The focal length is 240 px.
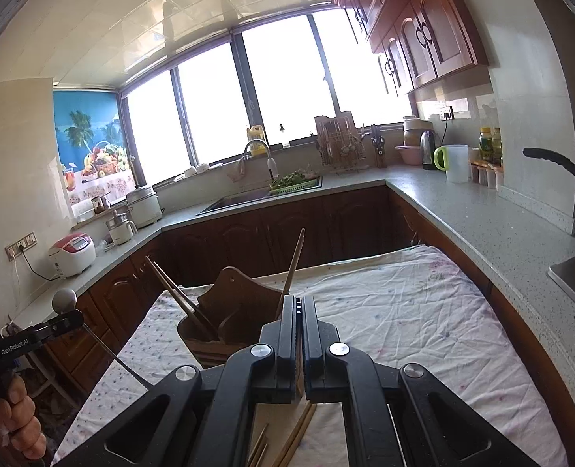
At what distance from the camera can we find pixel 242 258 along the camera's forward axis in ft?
4.844

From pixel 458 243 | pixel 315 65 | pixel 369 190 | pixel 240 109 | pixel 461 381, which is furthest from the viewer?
pixel 240 109

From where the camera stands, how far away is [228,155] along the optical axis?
201.1 centimetres

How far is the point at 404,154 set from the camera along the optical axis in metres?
1.421

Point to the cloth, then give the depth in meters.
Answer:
(408,323), 0.353 meters

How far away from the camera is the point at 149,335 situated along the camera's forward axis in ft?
1.600

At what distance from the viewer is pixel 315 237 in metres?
1.357

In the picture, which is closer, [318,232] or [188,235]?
[318,232]

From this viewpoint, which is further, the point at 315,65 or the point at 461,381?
the point at 315,65

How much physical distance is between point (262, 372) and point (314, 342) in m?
0.023

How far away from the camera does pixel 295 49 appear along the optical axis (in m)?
1.594

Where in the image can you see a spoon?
(64,301)

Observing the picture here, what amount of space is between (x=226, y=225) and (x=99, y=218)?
1.091 meters

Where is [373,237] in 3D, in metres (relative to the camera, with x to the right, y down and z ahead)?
(0.480, 0.023, 1.298)

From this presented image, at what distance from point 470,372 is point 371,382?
1.018 ft

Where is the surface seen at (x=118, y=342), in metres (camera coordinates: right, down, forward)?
(-0.884, 0.555, 0.941)

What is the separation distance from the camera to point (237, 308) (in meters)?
0.311

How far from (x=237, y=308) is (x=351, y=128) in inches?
58.58

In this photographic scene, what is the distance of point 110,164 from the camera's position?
1740mm
